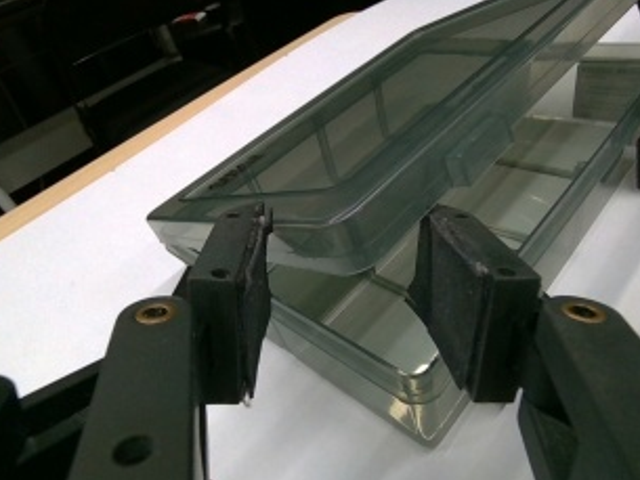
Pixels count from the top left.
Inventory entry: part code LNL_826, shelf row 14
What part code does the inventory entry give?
LNL_826

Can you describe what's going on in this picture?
A clear, grey-tinted plastic case with compartments sits partly open on a white surface. Two black gripper fingers are spread apart in front of one of its corners. The background beyond the edge of the surface is dark.

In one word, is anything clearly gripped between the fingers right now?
No

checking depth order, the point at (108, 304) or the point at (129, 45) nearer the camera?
The point at (108, 304).

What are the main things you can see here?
Clear plastic case, black gripper fingers, white surface

